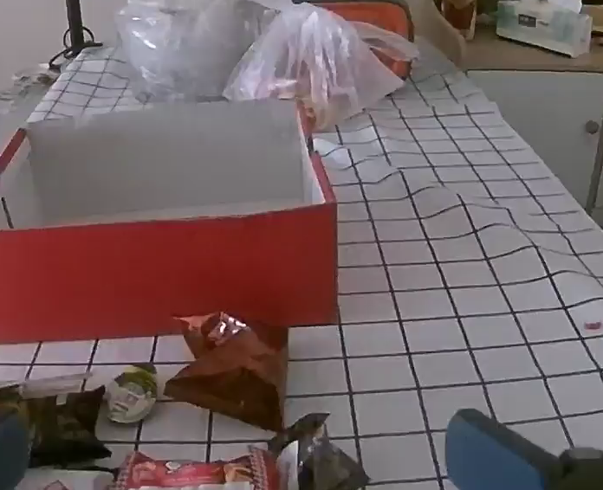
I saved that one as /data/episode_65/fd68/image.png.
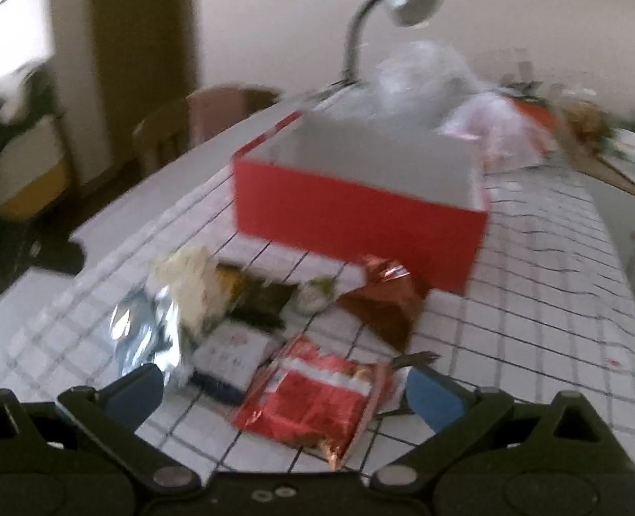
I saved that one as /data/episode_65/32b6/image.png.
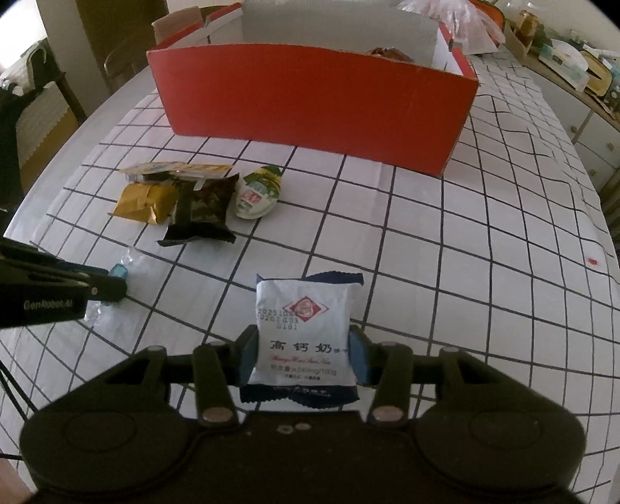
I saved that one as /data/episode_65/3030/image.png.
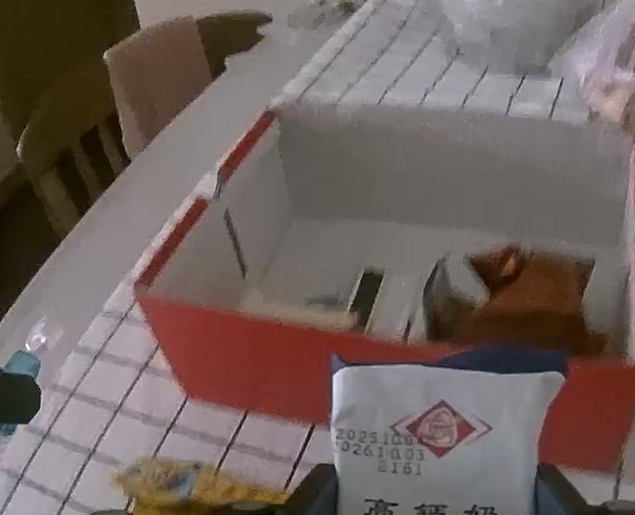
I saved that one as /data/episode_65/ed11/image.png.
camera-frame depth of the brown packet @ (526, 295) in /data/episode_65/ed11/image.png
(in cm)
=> That's 34.0 cm.
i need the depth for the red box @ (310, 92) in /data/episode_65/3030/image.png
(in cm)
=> It's 19.6 cm away.
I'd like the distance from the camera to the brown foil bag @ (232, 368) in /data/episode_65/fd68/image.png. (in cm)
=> Roughly 39.6 cm.
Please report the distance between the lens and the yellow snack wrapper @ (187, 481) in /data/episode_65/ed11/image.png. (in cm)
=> The yellow snack wrapper @ (187, 481) in /data/episode_65/ed11/image.png sits about 35.6 cm away.
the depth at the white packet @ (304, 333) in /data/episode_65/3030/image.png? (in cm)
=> Looks like 13.7 cm.
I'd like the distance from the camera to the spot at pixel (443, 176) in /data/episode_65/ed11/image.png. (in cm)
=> The camera is 47.9 cm from the spot at pixel (443, 176) in /data/episode_65/ed11/image.png.
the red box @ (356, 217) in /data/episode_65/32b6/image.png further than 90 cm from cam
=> nope
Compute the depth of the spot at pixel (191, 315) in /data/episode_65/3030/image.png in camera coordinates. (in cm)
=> I'd estimate 18.4 cm.
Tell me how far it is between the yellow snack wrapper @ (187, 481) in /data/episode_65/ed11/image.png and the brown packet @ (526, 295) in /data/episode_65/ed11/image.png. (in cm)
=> Around 22.6 cm.
